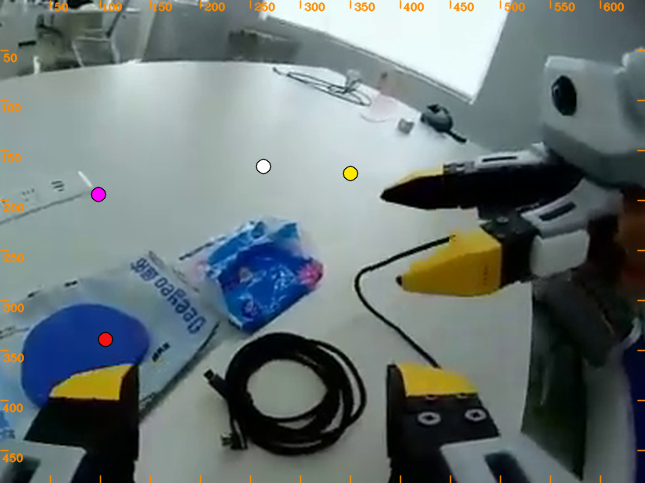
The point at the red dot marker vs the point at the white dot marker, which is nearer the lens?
The point at the red dot marker.
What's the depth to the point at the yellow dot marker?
25.4in.
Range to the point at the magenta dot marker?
13.7in.
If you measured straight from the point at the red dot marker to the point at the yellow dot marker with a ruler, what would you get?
20.6in.
